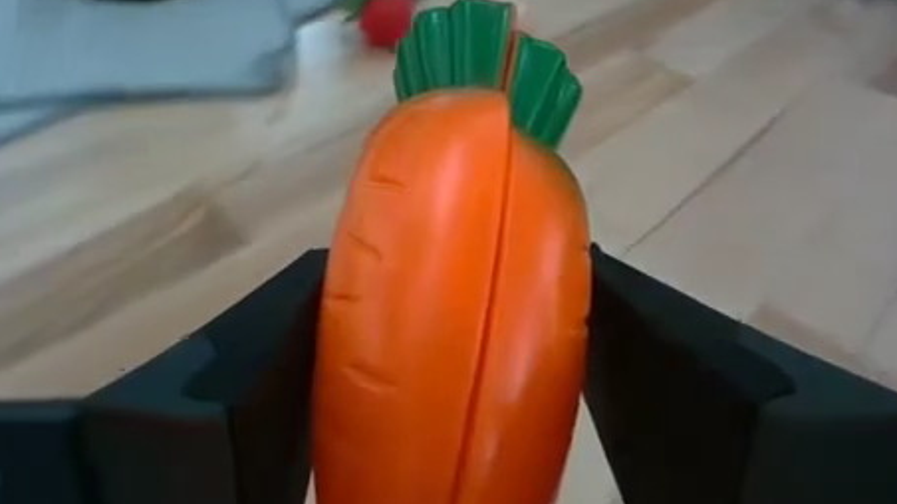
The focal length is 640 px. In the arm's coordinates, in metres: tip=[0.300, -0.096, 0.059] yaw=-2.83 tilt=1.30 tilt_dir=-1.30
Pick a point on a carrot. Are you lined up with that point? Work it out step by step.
Carrot: at (455, 294)
Spot straight below the gripper: (445, 274)
Offset right in the image ≈ -0.004 m
Offset up in the image ≈ -0.025 m
Image right, in the arm's axes = (cos(yaw), sin(yaw)) = (cos(-2.83), sin(-2.83)) = (-0.952, -0.307)
Image up, in the arm's axes = (-sin(yaw), cos(yaw)) = (0.307, -0.952)
Move = offset right × image right + offset up × image up = -0.004 × (-0.952, -0.307) + (-0.025) × (0.307, -0.952) = (-0.004, 0.025) m
New position = tip + move = (0.300, -0.096) + (-0.004, 0.025) = (0.296, -0.071) m
Distance to move = √((-0.004)² + 0.025²) = 0.025 m
Lined up (within 0.02 m)? 0.025 ≥ 0.02, so no
